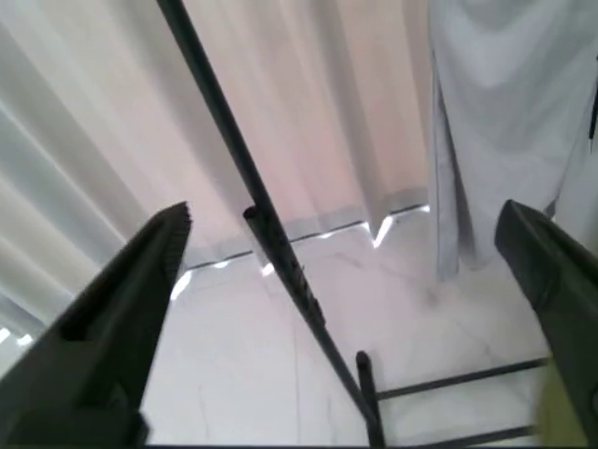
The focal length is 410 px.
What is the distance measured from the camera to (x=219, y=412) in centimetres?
114.6

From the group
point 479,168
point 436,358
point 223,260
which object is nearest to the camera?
point 479,168

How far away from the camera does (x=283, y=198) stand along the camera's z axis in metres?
1.406

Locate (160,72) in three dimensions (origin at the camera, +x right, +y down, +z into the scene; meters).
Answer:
(-0.346, -0.379, 1.016)

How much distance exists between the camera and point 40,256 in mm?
1409

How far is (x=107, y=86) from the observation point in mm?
1069

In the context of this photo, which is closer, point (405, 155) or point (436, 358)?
point (436, 358)

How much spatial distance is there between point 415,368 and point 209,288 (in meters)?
0.757

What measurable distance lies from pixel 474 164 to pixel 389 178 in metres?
0.772

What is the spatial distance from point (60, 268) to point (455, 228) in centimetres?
136.7

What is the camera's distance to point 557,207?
21.14 inches

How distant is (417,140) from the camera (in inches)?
48.93

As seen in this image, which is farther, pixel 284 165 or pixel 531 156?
pixel 284 165

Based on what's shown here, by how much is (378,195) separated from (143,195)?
78.0cm

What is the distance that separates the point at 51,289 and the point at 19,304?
0.367ft

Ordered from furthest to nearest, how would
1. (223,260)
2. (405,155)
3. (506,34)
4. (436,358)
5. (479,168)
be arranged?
(223,260) > (405,155) > (436,358) > (479,168) > (506,34)

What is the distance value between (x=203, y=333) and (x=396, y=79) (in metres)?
0.989

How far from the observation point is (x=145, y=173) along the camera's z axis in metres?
1.294

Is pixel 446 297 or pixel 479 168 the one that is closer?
pixel 479 168

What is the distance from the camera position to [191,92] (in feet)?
3.557

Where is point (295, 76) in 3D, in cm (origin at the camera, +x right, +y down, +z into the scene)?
(-0.7, -40.0, 109.3)

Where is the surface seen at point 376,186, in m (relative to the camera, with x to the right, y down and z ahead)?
(0.259, -0.125, 1.326)

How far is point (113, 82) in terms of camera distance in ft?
3.475
